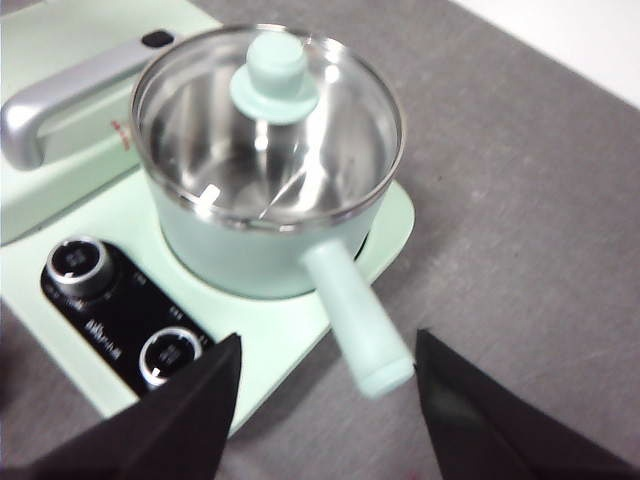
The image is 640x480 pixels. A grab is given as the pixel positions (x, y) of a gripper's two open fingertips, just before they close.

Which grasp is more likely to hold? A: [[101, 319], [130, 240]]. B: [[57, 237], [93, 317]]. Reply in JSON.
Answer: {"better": "B", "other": "slips"}

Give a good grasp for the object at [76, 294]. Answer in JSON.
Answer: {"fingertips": [[66, 229], [104, 319]]}

